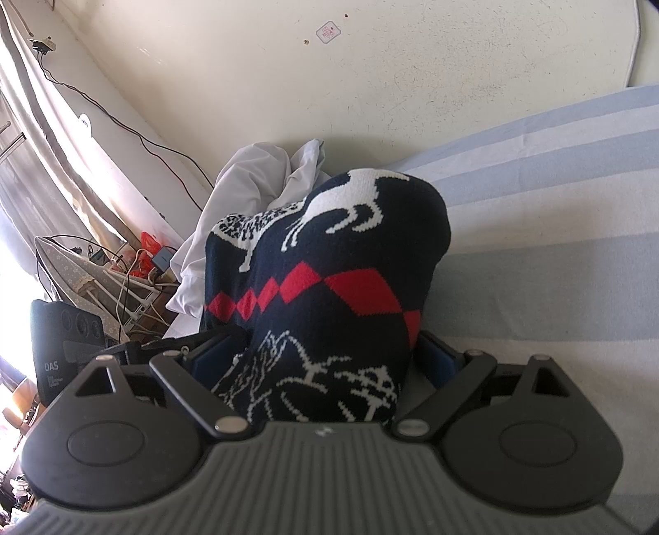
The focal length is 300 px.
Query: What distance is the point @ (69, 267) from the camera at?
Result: Maybe 65.5 centimetres.
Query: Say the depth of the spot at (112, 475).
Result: Maybe 3.5 centimetres.
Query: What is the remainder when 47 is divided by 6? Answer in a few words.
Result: The remainder is 5
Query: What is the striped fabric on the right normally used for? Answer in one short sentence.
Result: It is normally used to cover a bed or mattress.
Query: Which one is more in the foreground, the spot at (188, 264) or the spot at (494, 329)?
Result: The spot at (494, 329), by the look of it.
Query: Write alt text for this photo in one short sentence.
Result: A gripper is at a dark knitted item with white animal figures and red diamonds, next to striped fabric.
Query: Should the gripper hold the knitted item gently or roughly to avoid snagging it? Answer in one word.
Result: Gently
